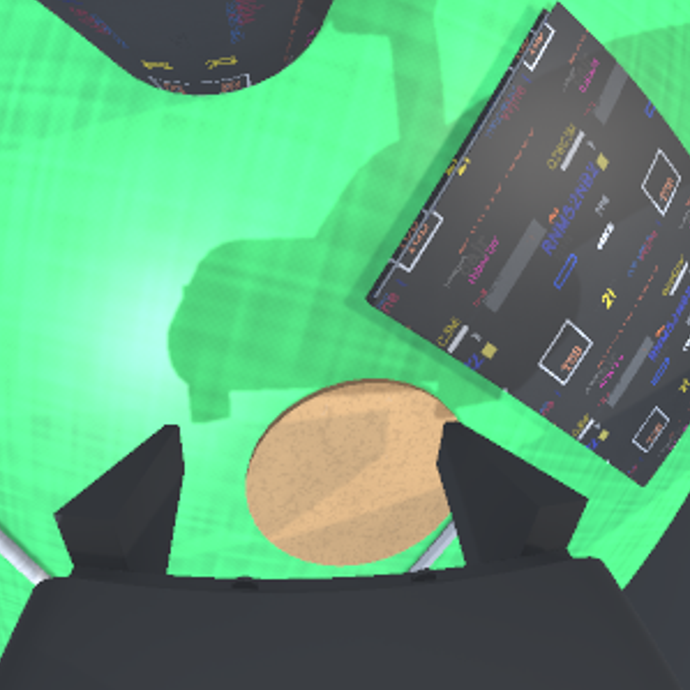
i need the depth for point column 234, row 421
15.9 centimetres.
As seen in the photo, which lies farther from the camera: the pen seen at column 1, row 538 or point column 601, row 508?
Point column 601, row 508.
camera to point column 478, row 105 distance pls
13.7 centimetres.
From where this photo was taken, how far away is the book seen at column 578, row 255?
15.1 centimetres.
